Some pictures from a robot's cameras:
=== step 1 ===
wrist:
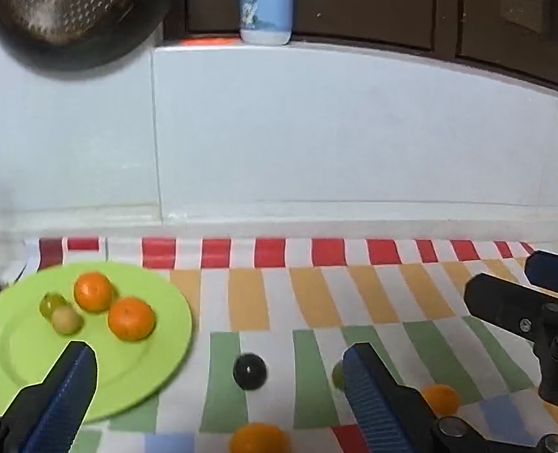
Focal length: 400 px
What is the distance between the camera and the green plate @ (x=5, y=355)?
Approx. 280 mm

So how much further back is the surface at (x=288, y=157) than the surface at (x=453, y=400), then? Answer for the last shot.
Approx. 192 mm

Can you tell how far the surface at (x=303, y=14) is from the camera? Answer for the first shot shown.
Approx. 447 mm

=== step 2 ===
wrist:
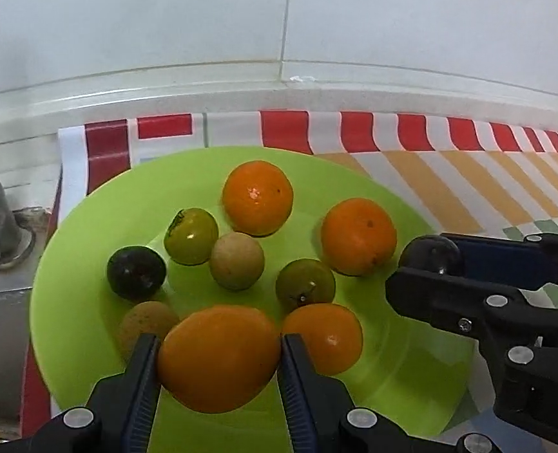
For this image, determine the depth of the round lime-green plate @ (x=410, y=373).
Approx. 161 mm

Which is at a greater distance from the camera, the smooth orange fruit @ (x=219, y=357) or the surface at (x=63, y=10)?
The surface at (x=63, y=10)

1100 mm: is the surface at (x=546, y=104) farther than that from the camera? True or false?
False

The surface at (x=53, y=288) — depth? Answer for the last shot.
Approx. 159 mm

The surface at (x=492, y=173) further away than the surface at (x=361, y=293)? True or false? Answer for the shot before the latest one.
True

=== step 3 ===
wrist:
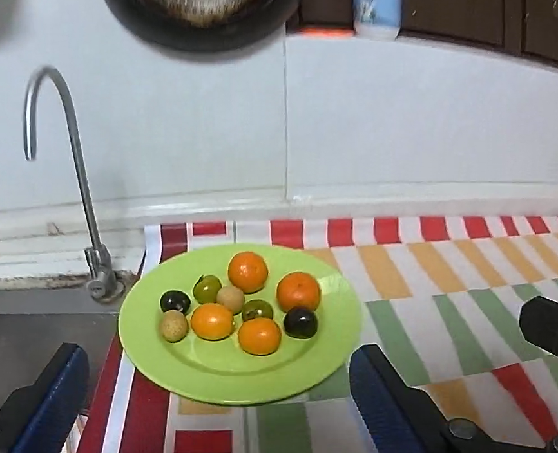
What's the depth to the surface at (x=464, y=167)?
Approx. 522 mm

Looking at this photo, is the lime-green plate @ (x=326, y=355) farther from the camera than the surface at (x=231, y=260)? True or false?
False

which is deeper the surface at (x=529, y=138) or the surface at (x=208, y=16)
The surface at (x=529, y=138)

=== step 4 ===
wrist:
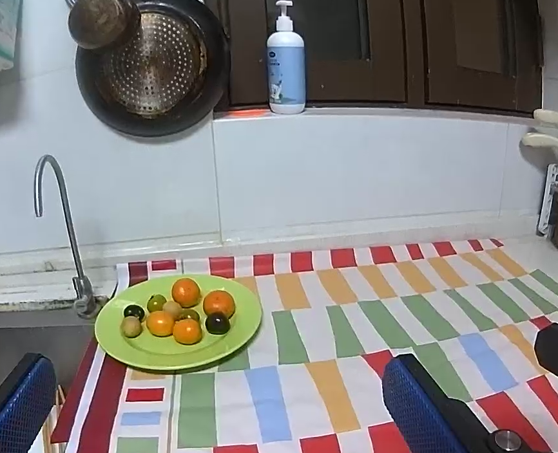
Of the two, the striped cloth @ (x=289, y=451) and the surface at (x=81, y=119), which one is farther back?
The surface at (x=81, y=119)

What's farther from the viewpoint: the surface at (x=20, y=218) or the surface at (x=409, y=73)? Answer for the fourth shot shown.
The surface at (x=409, y=73)

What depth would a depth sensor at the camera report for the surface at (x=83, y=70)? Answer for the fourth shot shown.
Approx. 489 mm

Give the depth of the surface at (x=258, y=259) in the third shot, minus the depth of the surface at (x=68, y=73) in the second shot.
144 mm

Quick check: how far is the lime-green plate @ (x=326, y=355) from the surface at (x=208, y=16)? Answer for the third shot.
Approx. 332 mm

